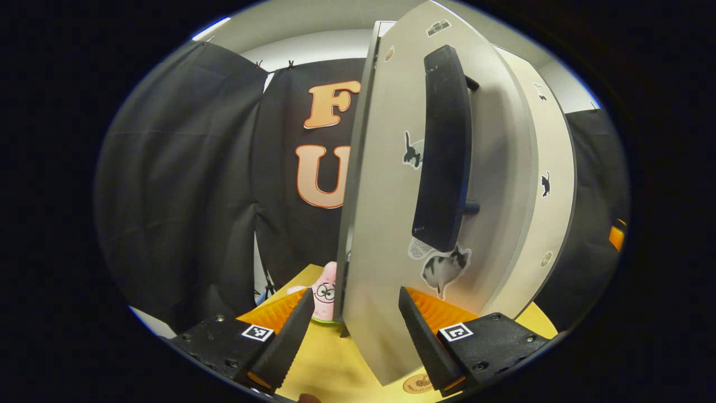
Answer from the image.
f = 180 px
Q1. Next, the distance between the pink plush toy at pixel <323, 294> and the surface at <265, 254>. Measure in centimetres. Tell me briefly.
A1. roughly 55.2 centimeters

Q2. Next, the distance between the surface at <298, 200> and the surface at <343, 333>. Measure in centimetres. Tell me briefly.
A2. roughly 64.7 centimeters

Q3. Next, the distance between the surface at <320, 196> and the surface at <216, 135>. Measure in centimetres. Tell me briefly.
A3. roughly 59.1 centimeters

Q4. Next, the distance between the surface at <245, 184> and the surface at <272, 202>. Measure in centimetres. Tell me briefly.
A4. roughly 16.9 centimeters

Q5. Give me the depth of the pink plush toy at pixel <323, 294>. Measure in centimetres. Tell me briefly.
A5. 41.4 centimeters from the camera.

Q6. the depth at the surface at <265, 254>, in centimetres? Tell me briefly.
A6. 81.0 centimeters, roughly.

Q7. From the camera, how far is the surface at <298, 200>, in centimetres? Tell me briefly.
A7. I'd say 80.2 centimeters.

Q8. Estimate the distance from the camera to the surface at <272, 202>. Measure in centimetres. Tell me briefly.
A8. Maybe 80.3 centimeters.

